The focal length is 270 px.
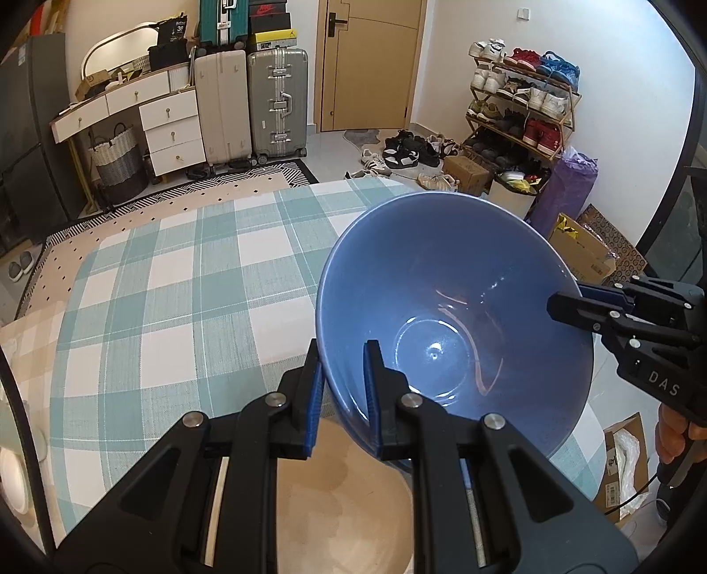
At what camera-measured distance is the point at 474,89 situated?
155.1 centimetres

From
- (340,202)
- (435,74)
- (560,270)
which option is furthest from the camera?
(435,74)

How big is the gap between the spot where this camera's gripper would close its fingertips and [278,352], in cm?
24.7

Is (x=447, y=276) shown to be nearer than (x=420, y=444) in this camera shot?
No

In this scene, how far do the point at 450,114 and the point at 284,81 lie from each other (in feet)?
5.229

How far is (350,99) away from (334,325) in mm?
2905

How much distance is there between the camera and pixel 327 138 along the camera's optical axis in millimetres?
2414

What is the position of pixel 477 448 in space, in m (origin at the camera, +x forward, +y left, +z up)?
(0.063, -0.040, -0.052)

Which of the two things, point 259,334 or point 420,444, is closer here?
point 420,444

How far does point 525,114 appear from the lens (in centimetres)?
139.2

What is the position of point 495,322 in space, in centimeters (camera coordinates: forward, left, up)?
(21.8, -13.6, -4.1)

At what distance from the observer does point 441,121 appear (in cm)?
231.9

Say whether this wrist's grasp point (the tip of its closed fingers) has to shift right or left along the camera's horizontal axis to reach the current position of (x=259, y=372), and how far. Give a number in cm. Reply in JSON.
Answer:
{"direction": "left", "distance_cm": 11.3}

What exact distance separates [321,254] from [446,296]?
29.1cm

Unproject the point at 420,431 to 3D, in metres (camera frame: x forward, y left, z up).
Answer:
(0.066, -0.021, -0.044)

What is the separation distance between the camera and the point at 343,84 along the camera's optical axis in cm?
223.6

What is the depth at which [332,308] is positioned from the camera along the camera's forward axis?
0.149 m

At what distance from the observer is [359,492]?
218mm

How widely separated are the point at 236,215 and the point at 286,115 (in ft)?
5.239

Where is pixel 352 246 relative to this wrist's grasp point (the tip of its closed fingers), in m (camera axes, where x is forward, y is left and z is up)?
(0.041, -0.004, 0.054)

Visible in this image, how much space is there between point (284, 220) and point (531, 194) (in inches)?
55.89

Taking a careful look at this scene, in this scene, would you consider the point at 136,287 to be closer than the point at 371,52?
Yes

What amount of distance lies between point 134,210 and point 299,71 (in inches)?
61.52

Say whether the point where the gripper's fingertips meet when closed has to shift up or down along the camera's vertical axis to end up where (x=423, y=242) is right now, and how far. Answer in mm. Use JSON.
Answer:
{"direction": "up", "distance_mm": 63}

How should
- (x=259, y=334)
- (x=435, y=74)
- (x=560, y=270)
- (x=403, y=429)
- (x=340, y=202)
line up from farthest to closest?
(x=435, y=74) → (x=340, y=202) → (x=259, y=334) → (x=560, y=270) → (x=403, y=429)

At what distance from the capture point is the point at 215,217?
54.1 cm

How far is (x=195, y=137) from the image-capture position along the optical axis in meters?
1.561
